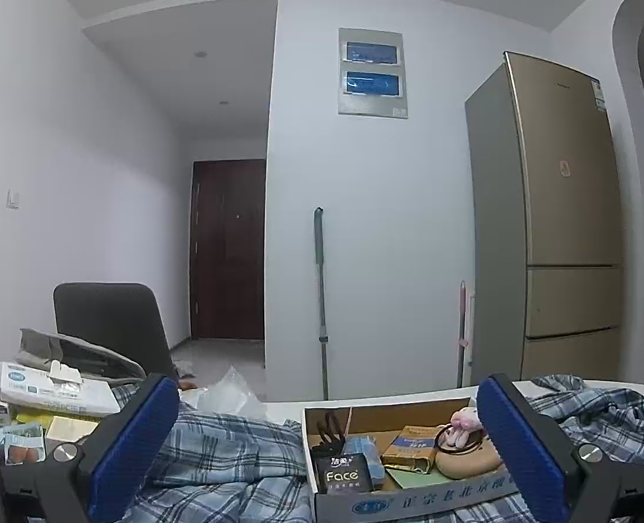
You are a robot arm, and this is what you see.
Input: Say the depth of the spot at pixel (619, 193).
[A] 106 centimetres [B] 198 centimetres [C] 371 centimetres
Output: A
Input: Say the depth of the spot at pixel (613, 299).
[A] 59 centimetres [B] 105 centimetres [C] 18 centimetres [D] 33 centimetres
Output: B
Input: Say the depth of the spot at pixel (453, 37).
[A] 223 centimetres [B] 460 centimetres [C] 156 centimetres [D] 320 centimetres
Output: C
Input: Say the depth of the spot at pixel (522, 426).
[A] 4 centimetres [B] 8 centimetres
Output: B
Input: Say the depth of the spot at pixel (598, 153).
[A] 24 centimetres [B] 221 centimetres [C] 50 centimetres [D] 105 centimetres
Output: D
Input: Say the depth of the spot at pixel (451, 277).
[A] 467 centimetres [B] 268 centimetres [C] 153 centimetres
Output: C
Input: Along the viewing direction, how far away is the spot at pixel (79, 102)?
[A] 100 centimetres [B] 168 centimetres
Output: B
